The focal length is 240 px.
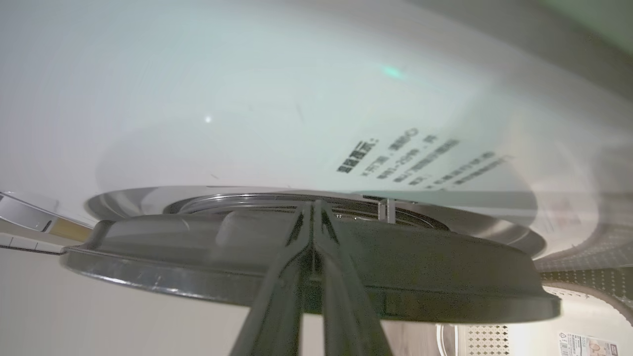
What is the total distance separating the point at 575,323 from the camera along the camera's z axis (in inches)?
13.83
